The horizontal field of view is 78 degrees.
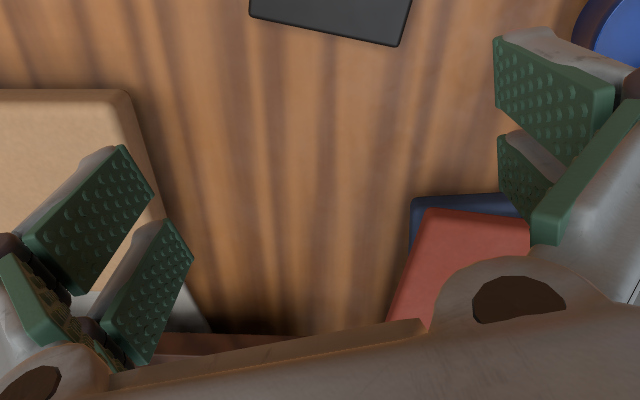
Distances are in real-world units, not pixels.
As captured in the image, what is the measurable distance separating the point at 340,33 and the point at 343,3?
2.1 cm

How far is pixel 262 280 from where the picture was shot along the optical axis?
482 mm

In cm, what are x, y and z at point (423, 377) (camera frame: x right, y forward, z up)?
(0.9, 3.3, -1.5)

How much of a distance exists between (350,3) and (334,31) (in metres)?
0.023

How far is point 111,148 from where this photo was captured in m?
0.120

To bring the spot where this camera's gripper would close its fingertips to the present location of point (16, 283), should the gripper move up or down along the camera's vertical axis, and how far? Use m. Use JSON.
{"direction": "down", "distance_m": 0.026}

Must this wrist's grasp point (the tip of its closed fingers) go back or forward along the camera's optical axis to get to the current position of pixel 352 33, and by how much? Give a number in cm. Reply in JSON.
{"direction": "forward", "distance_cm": 17.5}

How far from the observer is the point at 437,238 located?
14.18 inches

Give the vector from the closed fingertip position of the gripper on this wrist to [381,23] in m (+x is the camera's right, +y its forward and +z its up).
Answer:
(0.047, 0.169, 0.123)

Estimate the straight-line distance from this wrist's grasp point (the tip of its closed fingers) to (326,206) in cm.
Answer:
28.4

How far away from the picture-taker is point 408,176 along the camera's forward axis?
0.386 metres

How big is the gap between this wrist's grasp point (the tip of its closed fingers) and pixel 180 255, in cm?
6.0

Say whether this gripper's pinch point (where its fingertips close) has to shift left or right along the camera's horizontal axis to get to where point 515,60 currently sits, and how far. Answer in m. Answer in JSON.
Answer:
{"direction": "right", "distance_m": 0.048}

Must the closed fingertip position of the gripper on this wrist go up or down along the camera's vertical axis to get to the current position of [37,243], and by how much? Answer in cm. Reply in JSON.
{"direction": "down", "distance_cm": 2.1}

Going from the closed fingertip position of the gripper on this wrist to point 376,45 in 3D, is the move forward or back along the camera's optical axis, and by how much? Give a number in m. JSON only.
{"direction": "forward", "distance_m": 0.187}

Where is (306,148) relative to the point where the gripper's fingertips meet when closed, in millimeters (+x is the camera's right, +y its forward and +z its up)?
(-12, 244, 38)

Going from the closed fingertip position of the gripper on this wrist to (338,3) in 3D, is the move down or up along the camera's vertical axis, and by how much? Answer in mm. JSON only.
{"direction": "up", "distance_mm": 134}

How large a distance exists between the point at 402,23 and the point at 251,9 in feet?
0.375

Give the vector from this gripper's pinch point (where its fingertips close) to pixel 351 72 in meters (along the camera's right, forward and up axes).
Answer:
(0.027, 0.200, 0.095)

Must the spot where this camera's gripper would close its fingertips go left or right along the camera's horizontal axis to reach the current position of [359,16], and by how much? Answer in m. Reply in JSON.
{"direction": "right", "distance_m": 0.030}
